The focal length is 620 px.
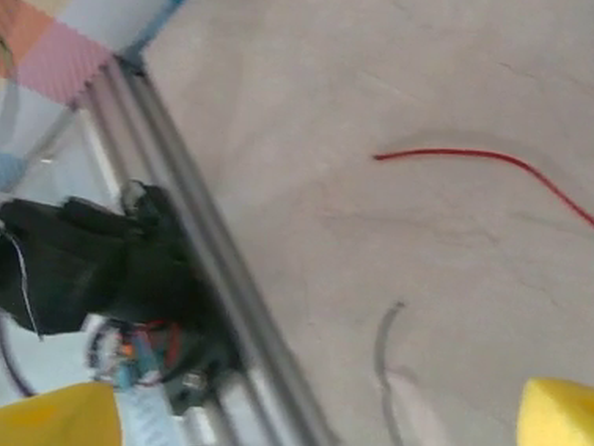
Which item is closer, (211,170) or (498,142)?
(498,142)

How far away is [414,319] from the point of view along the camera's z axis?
1.221 ft

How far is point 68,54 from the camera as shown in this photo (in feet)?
2.182

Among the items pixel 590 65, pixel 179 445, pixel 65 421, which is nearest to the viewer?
pixel 65 421

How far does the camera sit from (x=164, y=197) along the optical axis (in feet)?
1.805

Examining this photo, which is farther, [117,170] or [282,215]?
[117,170]

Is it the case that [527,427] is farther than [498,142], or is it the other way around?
[498,142]

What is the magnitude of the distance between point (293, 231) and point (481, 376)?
170 millimetres

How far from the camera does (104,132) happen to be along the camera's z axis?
2.123ft

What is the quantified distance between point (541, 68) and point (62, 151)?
524 mm

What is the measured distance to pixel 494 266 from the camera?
1.148 ft

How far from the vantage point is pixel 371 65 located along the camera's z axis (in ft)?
1.468

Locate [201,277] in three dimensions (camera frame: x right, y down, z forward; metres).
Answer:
(-0.074, 0.042, 0.490)

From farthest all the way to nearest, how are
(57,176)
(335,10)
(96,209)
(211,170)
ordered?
1. (57,176)
2. (211,170)
3. (335,10)
4. (96,209)

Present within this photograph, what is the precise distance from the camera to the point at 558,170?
341 millimetres

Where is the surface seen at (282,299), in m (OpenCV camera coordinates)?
(-0.010, 0.053, 0.438)

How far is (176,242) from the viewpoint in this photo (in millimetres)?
516

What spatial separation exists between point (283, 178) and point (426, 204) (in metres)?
0.125

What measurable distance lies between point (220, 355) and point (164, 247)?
0.364ft

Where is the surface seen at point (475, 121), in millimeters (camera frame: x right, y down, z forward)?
(112, -64, 382)

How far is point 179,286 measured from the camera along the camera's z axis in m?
0.472

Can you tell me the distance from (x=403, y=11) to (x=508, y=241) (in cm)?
19.5

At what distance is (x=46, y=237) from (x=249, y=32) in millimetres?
265
